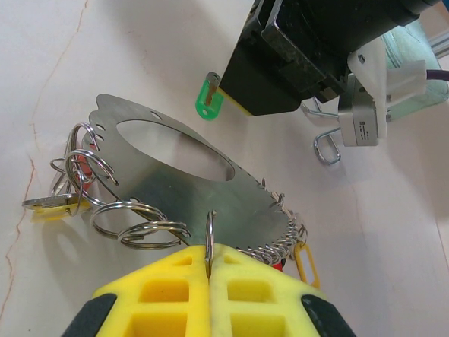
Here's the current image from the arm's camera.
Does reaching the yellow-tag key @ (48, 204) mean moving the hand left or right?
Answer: Left for the yellow-tag key @ (48, 204).
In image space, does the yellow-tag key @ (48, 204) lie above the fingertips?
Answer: Yes.
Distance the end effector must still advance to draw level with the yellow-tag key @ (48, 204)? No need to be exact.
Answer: It's 0.05 m.
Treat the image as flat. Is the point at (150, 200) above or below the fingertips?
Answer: In the image, the point at (150, 200) is above the fingertips.
